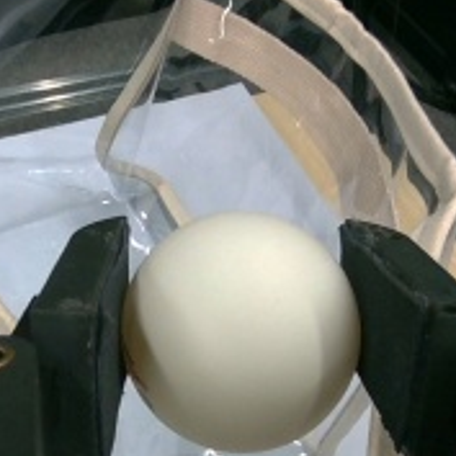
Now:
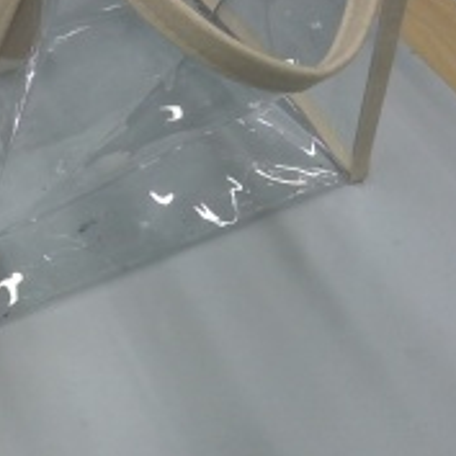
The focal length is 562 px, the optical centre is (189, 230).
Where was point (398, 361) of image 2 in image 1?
out of view
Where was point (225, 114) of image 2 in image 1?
hidden
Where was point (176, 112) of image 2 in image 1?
hidden
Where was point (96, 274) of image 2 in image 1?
out of view
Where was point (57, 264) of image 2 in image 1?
out of view
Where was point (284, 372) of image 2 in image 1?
out of view
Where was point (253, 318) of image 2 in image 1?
out of view
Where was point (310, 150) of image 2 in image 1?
hidden
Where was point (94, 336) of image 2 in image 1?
out of view
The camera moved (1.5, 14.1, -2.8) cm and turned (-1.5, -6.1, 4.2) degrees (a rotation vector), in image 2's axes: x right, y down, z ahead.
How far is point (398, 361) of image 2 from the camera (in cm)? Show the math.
In image 1: out of view, so can't triangulate
Depth by eye ~ 27.0 cm
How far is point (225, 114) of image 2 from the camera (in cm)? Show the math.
In image 1: hidden, so can't triangulate
Depth by eye ~ 35.3 cm
